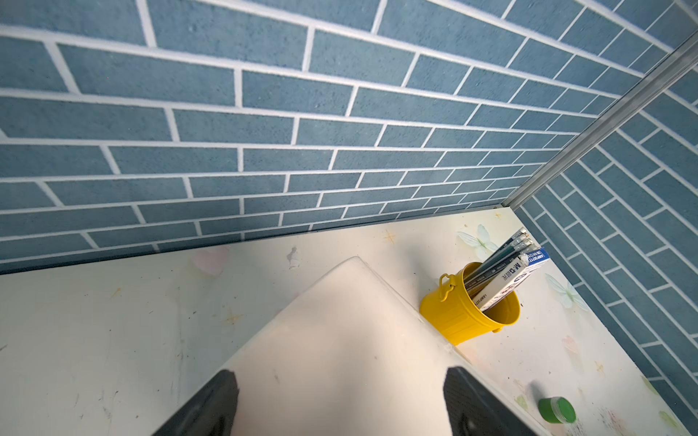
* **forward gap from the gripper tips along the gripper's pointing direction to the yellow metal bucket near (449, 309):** 22.2 centimeters
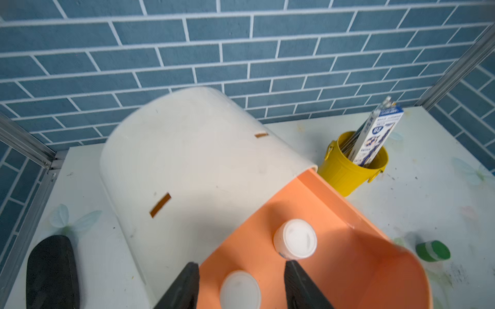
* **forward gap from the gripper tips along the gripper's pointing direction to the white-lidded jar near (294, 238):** 5.3 centimeters
